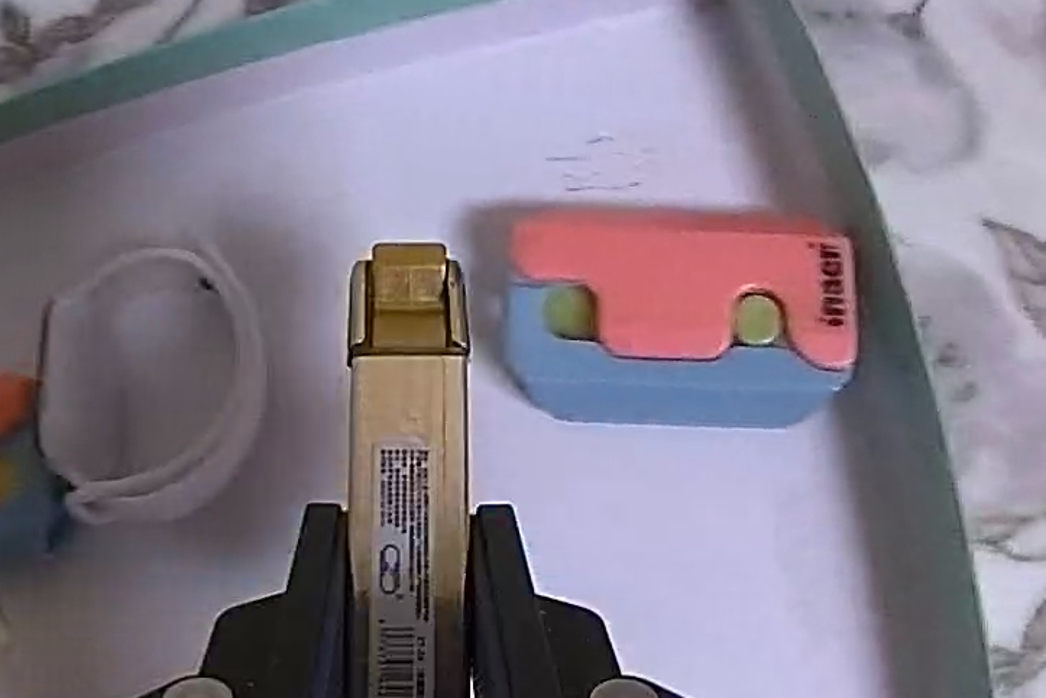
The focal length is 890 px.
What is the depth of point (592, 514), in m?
0.18
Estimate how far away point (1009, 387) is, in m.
0.17
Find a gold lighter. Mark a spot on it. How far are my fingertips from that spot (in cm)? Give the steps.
Where the fingertips would meet: pixel (404, 541), depth ≈ 12.9 cm
Gold lighter: pixel (408, 312), depth ≈ 12.3 cm
Ahead = object depth - fingertip depth = 12.3 - 12.9 = -0.6 cm
Right of the fingertips ≈ 0.0 cm
Down from the fingertips ≈ -3.4 cm
Distance = √(ahead² + right² + down²) = √((-0.6)² + 0.0² + (-3.4)²) = 3.5 cm
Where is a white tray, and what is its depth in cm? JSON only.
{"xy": [794, 579], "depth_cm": 16.8}
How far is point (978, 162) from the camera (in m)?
0.18
